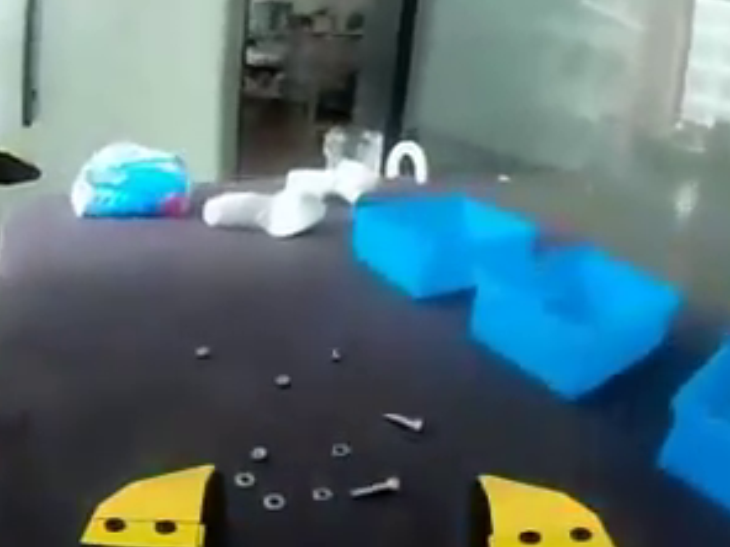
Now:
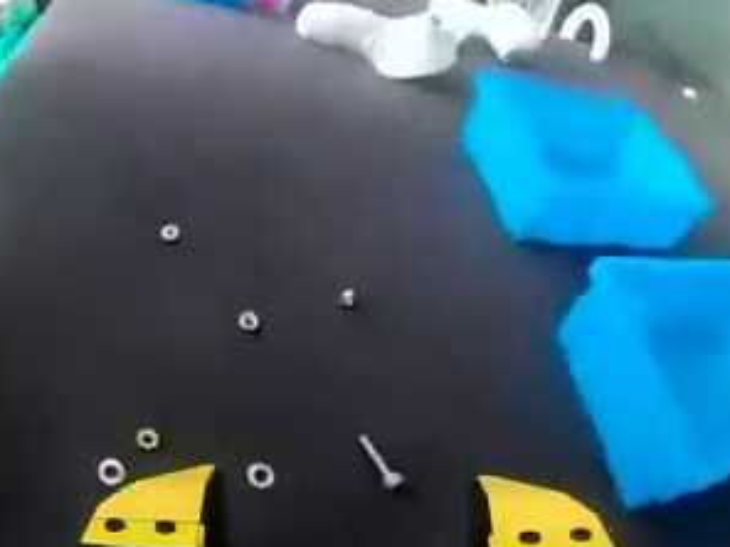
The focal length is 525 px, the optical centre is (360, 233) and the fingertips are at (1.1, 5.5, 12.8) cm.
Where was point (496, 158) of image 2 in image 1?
[388, 252]
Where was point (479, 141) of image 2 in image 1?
[369, 248]
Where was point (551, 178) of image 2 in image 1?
[428, 247]
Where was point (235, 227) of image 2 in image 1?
[237, 344]
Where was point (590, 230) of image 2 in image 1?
[466, 274]
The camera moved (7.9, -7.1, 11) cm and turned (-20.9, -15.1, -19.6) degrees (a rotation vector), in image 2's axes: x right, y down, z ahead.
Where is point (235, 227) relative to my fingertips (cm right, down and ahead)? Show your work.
Match in image 1: (237, 344)
Lens distortion: small
With the camera's turn undone = (237, 344) rotated by (20.9, 15.1, 19.6) degrees = (380, 129)
Parallax in x = 380 - 235 = 145 px
Pixels from centre = 380 - 360 = 20 px
Depth = (focal length * move right - pixels from centre * move ahead) / parallax = (525 * 7.9 - 20 * 11) / 145 = (4147.5 - 220) / 145 = 3927.5 / 145 = 27.1 cm
Right of the camera = (x - centre x) * depth / focal length = (235 - 360) * 27.1 / 525 = -6.5 cm
Down from the camera = (y - centre y) * depth / focal length = (227 - 233) * 27.1 / 525 = -0.3 cm
From the fingertips = (right, down, depth) - fingertips = (-6.5, -0.3, 27.1) - (1.1, 5.5, 12.8) = (-7.6, -5.8, 14.3) cm
Between the fingers? no
